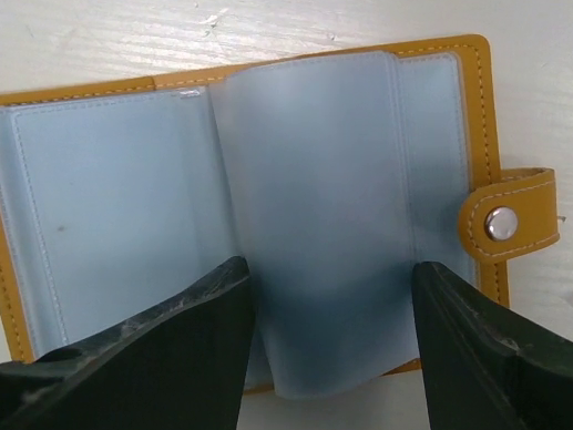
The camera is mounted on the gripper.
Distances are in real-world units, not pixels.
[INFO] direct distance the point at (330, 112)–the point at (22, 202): 102 millimetres
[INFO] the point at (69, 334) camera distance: 160 millimetres
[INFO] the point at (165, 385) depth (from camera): 77 millimetres
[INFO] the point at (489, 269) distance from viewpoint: 149 millimetres
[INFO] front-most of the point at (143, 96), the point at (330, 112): the point at (330, 112)
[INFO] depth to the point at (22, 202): 158 millimetres
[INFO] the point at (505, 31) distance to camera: 141 millimetres
